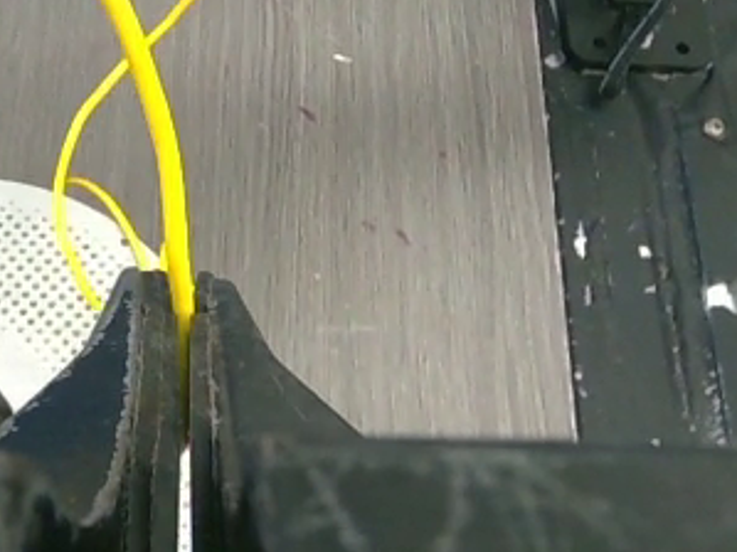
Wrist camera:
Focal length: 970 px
Camera distance of the grey table at pixel <398, 25>? (Unit: millimetres)
It may not be in the frame, in which case answer missing.
Answer: Roughly 475 mm from the viewpoint.
Quick sanity check: the surface at <154, 1> more than 900 mm out from the camera? Write 1 for yes and 0 for no.
Answer: 0
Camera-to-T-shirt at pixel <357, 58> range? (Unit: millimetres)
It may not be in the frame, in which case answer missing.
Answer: missing
